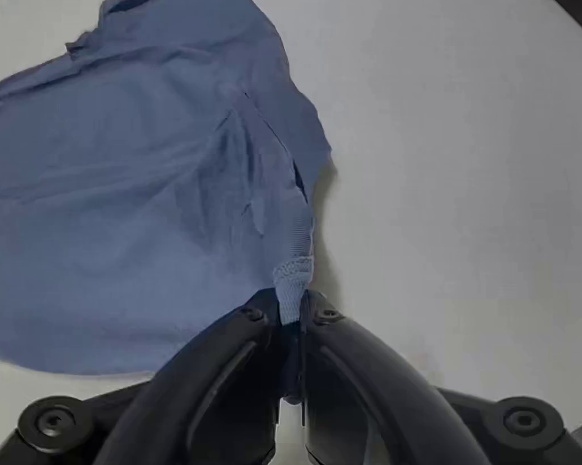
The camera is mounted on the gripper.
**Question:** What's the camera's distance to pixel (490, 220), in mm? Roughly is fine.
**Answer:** 183

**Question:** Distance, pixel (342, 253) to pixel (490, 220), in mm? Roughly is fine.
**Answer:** 99

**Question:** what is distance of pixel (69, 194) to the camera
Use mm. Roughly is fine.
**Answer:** 193

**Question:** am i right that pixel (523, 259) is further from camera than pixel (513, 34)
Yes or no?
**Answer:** no

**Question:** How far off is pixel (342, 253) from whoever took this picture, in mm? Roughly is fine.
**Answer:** 187

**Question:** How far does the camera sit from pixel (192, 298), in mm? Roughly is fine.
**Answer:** 169

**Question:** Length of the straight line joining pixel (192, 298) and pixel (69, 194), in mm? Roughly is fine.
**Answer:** 121

